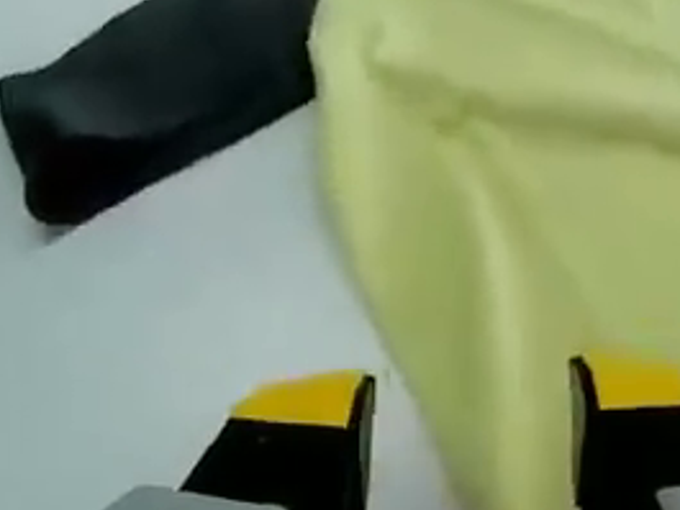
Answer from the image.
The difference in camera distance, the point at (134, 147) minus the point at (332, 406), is 12.0 centimetres.
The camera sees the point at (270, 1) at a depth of 26.7 centimetres.
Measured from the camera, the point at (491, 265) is 19.0 centimetres away.
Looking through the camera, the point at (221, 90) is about 23.9 centimetres away.
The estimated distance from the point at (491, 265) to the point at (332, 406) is 11.1 centimetres.
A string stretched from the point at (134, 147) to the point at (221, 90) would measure 5.0 centimetres.
